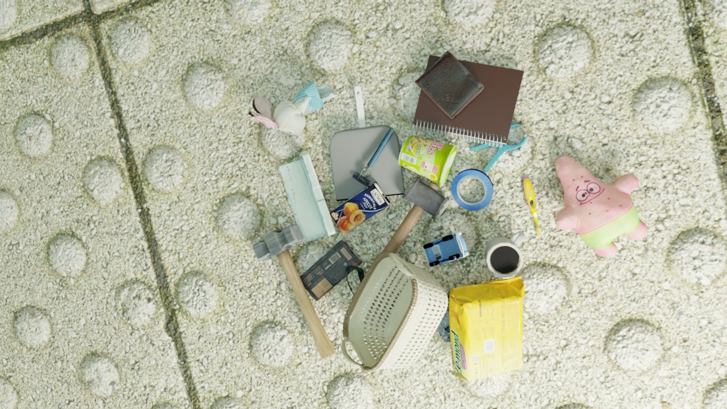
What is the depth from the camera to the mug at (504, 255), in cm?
113.8
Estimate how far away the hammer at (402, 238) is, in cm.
119.3
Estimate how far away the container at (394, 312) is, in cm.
112.8
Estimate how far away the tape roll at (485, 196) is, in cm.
116.9
